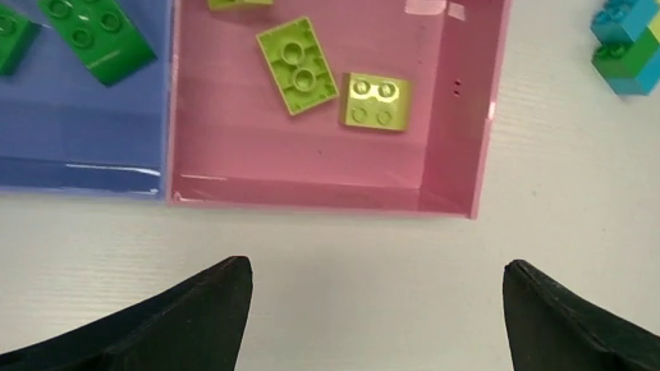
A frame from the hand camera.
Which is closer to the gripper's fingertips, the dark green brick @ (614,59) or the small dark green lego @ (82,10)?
The small dark green lego.
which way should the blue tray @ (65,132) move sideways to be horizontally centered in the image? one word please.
Right.
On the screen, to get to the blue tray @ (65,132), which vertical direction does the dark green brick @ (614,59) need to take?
Down.
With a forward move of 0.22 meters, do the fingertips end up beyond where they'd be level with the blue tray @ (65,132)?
Yes.
